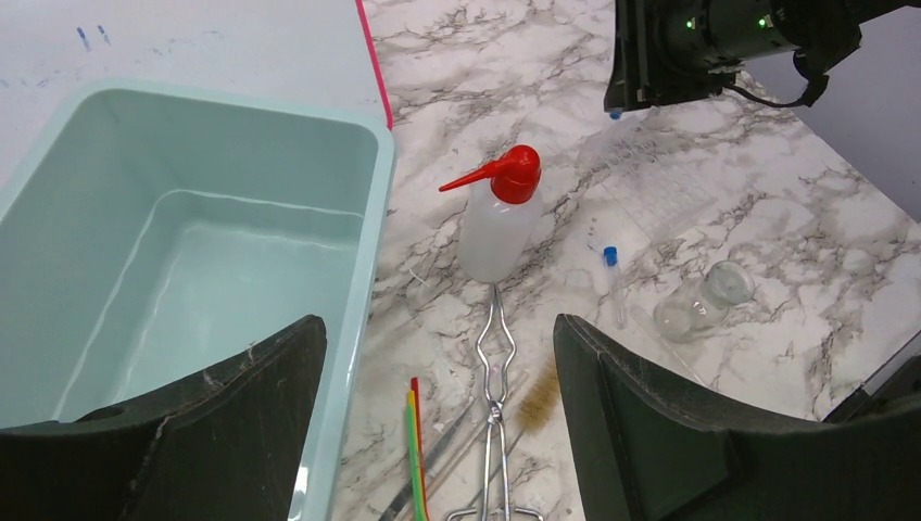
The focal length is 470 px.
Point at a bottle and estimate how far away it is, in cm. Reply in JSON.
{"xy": [506, 203], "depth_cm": 35.1}
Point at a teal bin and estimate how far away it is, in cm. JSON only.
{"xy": [193, 201], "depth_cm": 40.0}
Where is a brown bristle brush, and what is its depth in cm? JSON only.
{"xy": [539, 404], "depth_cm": 38.8}
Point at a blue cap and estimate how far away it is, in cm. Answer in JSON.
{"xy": [608, 250], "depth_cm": 46.9}
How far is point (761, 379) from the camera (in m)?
0.435
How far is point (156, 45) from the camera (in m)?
0.369
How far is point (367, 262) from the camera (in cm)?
27.3
